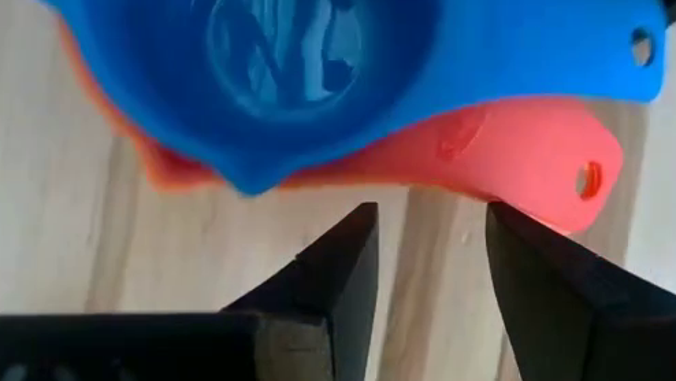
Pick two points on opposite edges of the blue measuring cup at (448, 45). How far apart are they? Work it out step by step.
Physical size ≈ 13.3 cm
Edge pixels: (80, 45), (664, 45)
Apparent size = 664 − 80 = 584 px
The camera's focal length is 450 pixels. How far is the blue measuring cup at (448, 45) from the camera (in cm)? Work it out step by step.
Distance from the camera = focal length × physical size ÷ apparent size = 450 × 13.3 ÷ 584 = 10.2 cm
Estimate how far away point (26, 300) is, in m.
0.138
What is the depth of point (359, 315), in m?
0.075
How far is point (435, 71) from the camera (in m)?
0.094
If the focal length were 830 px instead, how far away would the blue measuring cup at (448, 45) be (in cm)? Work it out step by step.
Distance from the camera = focal length × physical size ÷ apparent size = 830 × 13.3 ÷ 584 = 18.9 cm
